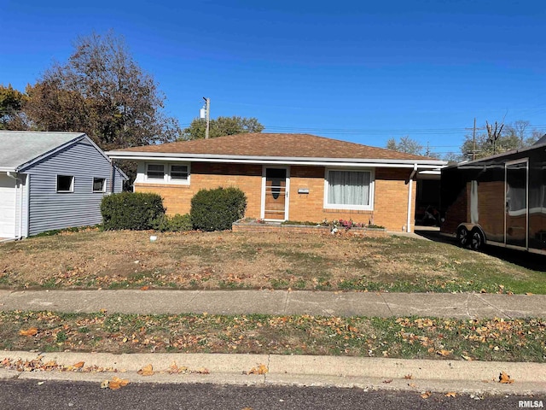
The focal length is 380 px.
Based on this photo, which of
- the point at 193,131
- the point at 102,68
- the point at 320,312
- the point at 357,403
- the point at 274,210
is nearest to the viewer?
the point at 357,403

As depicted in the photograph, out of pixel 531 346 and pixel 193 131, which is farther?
pixel 193 131

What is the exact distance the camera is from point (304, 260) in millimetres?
8445

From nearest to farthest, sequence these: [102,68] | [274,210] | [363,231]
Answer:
[363,231] < [274,210] < [102,68]

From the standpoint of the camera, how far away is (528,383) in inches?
142

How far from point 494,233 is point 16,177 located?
50.9 feet

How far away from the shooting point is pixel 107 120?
2744 centimetres

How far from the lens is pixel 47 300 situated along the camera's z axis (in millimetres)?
6078

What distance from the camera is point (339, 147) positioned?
1560 centimetres

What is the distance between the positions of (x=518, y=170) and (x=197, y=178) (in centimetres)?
1063

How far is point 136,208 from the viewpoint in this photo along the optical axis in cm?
1335

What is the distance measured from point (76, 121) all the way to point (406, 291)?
27353 mm

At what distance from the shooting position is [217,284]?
6.82m

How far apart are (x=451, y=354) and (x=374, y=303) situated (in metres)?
1.75

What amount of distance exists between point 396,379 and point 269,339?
1.47 metres

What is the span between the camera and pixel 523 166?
319 inches

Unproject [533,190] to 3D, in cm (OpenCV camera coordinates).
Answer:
(534, -29, 771)

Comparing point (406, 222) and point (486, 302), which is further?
point (406, 222)

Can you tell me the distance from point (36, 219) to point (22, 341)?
473 inches

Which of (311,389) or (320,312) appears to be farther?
(320,312)

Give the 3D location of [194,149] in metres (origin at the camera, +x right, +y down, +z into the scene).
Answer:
(-3.07, -2.14, 14.67)

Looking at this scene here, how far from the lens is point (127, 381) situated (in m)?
3.67

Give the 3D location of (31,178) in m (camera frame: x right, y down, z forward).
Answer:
(-9.14, -1.02, 14.23)
